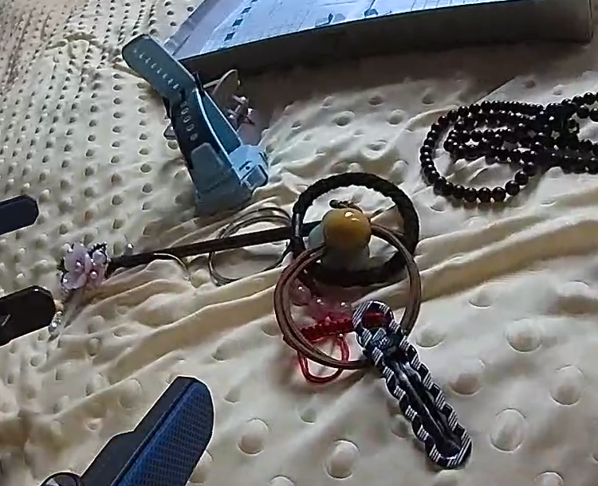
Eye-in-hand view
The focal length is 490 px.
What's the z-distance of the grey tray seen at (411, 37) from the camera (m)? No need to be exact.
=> That's 0.27 meters.
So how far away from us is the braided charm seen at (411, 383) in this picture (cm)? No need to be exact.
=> I'd estimate 14 centimeters.
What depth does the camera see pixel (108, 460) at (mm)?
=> It's roughly 83 millimeters from the lens.
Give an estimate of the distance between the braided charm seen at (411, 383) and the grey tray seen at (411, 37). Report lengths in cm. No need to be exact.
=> Best guess: 22 centimeters.
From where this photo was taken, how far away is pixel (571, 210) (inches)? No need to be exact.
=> The depth is 6 inches.
